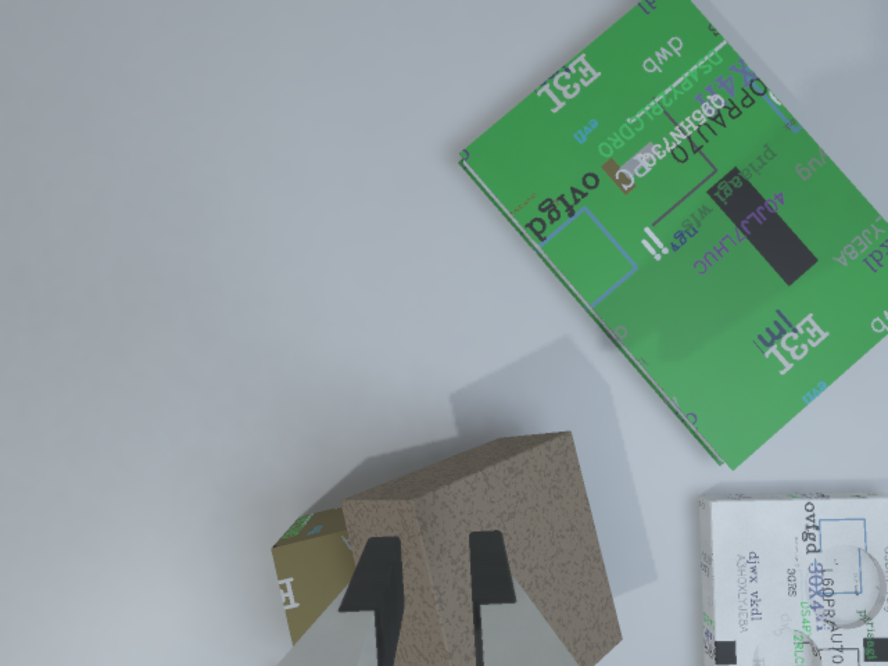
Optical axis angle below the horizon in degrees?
87

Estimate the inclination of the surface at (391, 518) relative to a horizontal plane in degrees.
47

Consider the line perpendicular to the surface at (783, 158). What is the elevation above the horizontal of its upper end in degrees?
90

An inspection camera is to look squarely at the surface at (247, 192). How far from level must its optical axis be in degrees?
90

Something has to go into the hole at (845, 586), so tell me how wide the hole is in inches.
1.4

